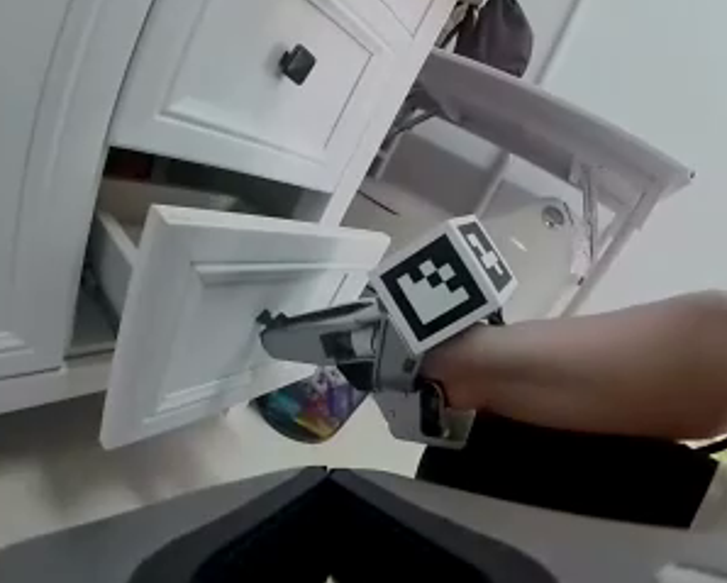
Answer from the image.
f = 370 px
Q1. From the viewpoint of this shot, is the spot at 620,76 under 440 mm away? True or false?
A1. false

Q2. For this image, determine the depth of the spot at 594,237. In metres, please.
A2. about 0.76 m

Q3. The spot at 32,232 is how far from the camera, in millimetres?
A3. about 211 mm

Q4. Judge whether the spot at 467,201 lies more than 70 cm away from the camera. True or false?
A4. true

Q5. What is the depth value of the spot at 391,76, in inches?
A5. about 17 in

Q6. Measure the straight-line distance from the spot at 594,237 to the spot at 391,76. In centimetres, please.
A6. about 61 cm

